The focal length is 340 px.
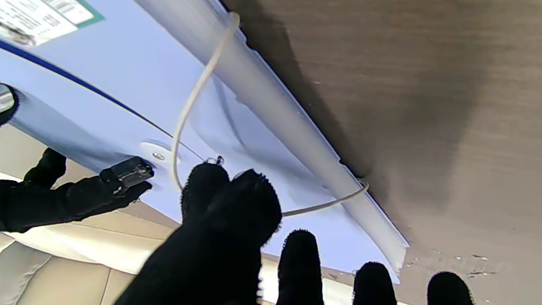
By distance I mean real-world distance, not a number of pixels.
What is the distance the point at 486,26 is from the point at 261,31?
69 mm

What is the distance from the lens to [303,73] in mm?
130

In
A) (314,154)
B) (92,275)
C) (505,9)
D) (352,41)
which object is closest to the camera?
(505,9)

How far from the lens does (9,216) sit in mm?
253

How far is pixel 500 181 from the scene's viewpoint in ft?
0.445

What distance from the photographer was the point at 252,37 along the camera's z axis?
12.5 cm

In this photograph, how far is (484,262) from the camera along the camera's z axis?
22.1cm

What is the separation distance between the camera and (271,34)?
0.119m

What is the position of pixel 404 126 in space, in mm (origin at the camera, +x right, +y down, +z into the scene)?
(53, -10, 131)

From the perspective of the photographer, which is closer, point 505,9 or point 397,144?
point 505,9

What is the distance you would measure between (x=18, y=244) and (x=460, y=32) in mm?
980

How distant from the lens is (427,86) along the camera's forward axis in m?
0.109

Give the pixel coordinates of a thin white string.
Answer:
(191, 100)

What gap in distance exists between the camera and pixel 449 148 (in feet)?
0.431

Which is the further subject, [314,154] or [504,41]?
[314,154]

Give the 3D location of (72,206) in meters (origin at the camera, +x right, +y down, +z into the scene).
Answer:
(-0.139, 0.039, 0.254)

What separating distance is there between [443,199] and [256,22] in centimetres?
12.7

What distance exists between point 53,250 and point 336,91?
83.5 centimetres
